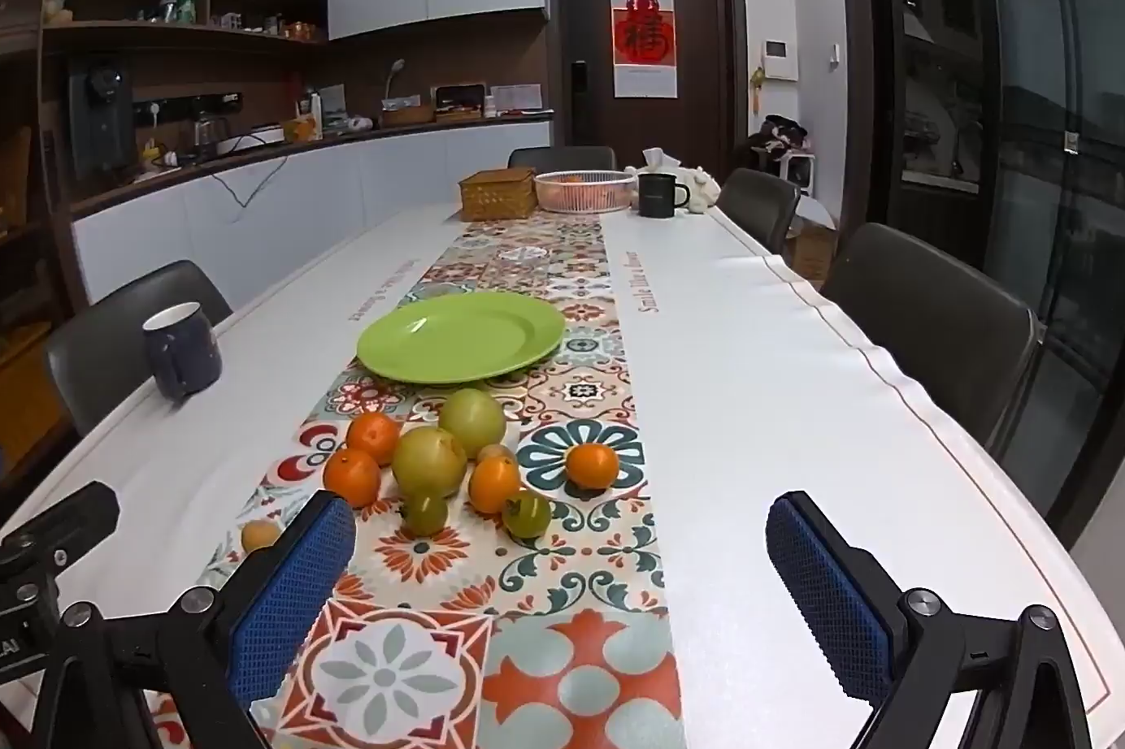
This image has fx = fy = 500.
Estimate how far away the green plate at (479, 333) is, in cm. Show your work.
Real size ≈ 21.5 cm
Edge pixels: (357, 348), (563, 328)
Apparent size = √((563 − 357)² + (348 − 328)²) = 207 px
Distance = focal length × real size ÷ apparent size = 500 × 21.5 ÷ 207 = 51.9 cm
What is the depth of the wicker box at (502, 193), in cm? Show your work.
Real size ≈ 17.0 cm
Edge pixels: (461, 196), (534, 192)
Apparent size = √((534 − 461)² + (196 − 192)²) = 73 px
Distance = focal length × real size ÷ apparent size = 500 × 17.0 ÷ 73 = 116.4 cm
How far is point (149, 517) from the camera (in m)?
0.28
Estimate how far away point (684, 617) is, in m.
0.23
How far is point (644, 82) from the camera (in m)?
2.32
